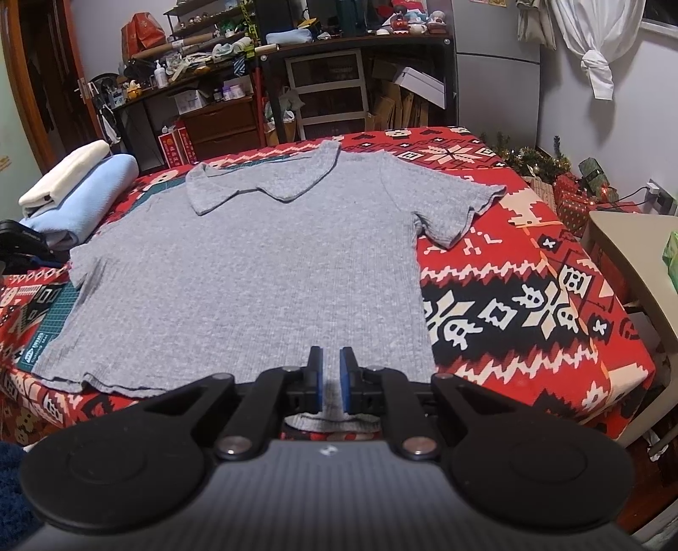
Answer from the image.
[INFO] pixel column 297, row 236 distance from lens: 320 mm
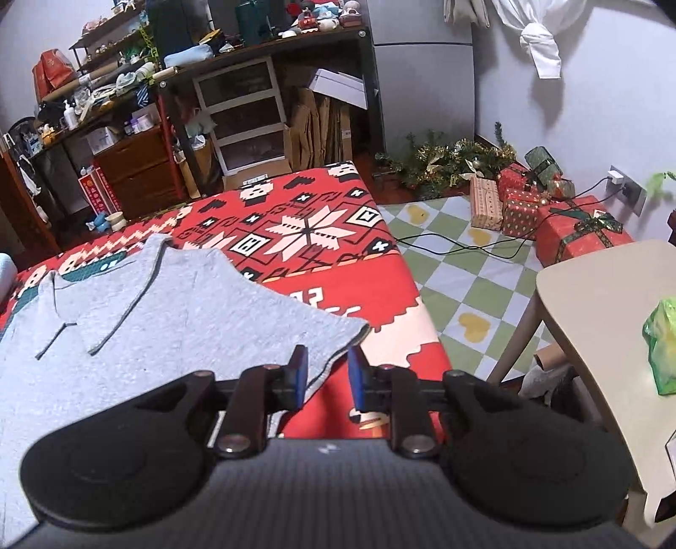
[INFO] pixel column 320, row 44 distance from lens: 1275 mm
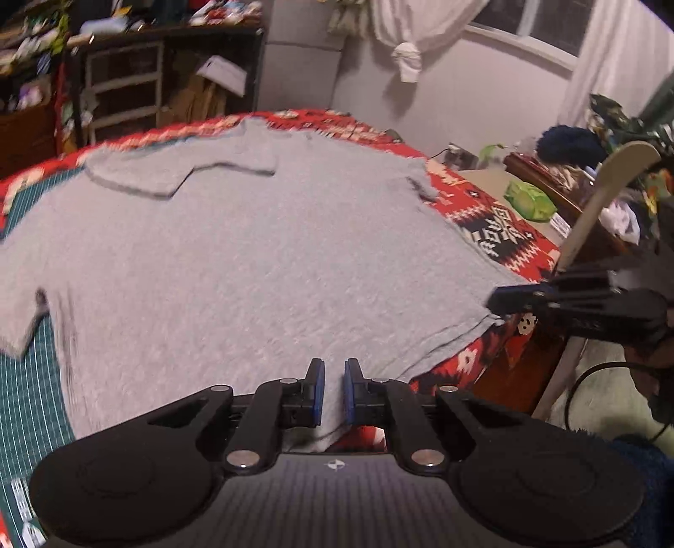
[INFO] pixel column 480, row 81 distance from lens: 1088 mm
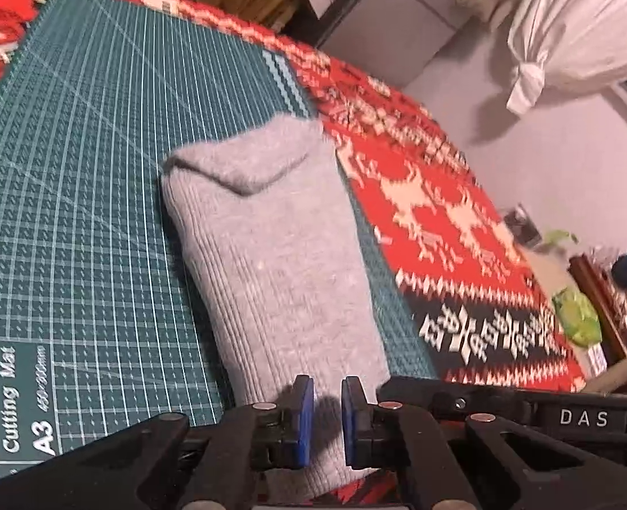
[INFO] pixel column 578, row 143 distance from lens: 1349 mm
